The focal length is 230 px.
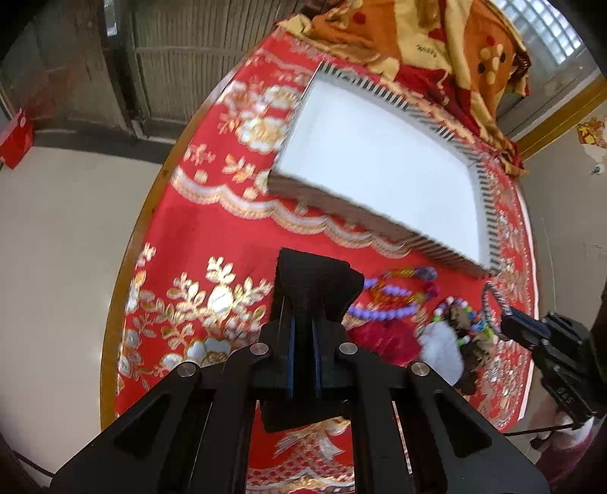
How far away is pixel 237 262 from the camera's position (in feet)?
0.627

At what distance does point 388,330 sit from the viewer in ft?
0.640

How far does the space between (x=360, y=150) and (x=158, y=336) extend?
289mm

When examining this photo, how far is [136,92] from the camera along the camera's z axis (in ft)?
2.341

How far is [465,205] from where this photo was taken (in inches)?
11.97

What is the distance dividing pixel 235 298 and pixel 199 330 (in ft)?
0.132

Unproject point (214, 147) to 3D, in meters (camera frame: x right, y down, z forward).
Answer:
(-0.085, -0.100, 0.205)

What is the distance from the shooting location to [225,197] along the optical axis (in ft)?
0.660

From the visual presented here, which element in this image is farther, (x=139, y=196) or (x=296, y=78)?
(x=139, y=196)

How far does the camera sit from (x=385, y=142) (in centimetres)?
28.2

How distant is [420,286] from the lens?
235 millimetres

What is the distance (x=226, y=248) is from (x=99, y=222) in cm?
113.4

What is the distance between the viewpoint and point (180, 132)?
3.307 ft

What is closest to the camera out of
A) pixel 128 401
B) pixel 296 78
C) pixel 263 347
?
pixel 263 347

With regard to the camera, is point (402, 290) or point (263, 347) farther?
point (402, 290)

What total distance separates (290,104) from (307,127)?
47 millimetres

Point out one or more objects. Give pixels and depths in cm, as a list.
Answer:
- red gold-flowered desk [213,236]: 19.0 cm
- black velvet pouch [313,283]: 11.7 cm

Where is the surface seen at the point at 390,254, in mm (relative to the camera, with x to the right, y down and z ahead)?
(95, 6, 236)
